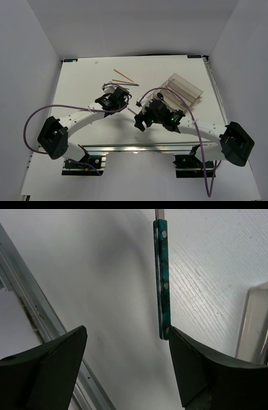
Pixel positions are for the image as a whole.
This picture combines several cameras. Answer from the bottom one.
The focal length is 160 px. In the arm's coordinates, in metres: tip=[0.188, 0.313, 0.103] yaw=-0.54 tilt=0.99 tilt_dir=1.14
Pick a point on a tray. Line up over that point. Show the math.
Tray: pixel (255, 330)
Going straight down, the gripper lands at: (140, 329)
Error right in the image ≈ 0.153 m
Error up in the image ≈ 0.000 m
Image right, in the arm's axes = (cos(yaw), sin(yaw)) = (cos(-0.54), sin(-0.54)) = (0.858, -0.514)
Image up, in the arm's axes = (-sin(yaw), cos(yaw)) = (0.514, 0.858)
Move = error right × image right + error up × image up = 0.153 × (0.858, -0.514) + 0.000 × (0.514, 0.858) = (0.131, -0.079) m
Target = tip + move = (0.188, 0.313) + (0.131, -0.079) = (0.319, 0.234) m
Distance to move = √(0.131² + (-0.079)²) = 0.153 m
Already lined up (within 0.02 m)? 0.153 ≥ 0.02, so no
